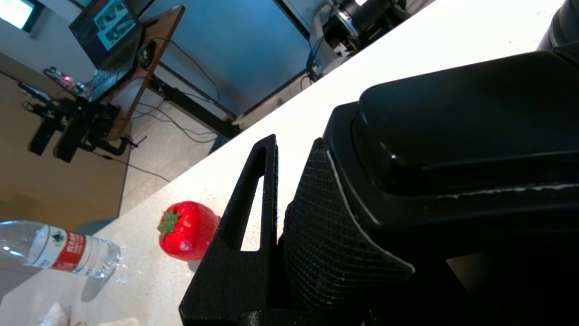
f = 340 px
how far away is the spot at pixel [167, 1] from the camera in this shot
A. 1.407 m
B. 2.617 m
A

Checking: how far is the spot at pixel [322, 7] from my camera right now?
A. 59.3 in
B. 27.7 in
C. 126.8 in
A

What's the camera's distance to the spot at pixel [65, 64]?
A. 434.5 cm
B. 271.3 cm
B

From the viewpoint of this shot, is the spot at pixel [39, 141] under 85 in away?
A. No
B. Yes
B

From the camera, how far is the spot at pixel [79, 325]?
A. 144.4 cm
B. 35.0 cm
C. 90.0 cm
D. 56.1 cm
D

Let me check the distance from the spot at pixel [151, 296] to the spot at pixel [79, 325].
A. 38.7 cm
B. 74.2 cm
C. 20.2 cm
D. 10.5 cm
C

